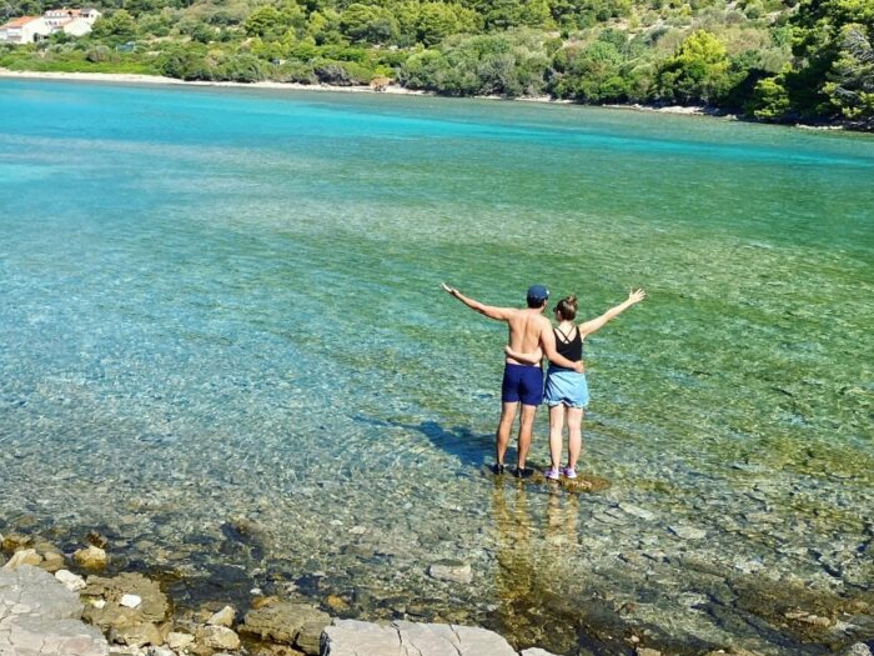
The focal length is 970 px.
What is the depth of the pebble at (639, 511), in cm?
864.8
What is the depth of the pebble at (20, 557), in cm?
730.9
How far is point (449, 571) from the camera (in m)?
7.484
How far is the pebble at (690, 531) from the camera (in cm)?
830.5
